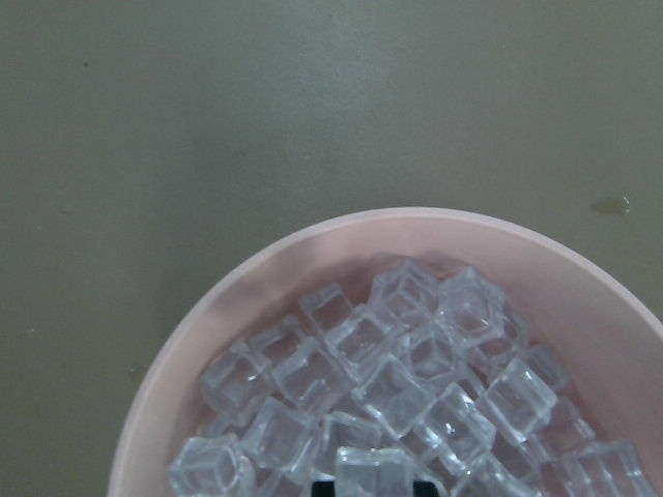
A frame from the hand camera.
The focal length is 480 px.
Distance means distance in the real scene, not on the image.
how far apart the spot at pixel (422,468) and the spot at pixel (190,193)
19.1 cm
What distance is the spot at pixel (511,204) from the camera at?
27.5 cm
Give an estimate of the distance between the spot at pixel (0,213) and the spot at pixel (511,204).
29.5 cm
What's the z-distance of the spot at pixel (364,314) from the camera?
20.0 cm
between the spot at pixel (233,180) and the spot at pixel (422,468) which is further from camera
the spot at pixel (233,180)
